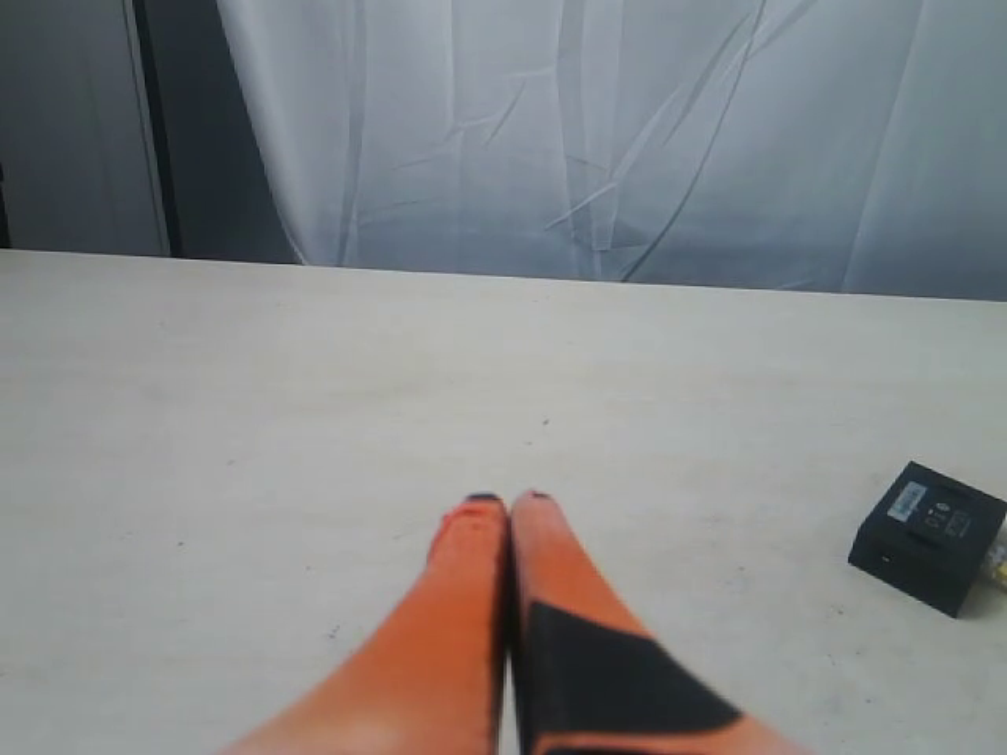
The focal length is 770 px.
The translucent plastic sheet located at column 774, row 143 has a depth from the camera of 75.4 cm.
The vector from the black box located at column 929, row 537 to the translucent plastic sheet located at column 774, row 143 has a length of 46.8 cm.
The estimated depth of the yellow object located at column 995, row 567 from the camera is 39.7 cm.
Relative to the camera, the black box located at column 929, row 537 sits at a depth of 39.0 cm.
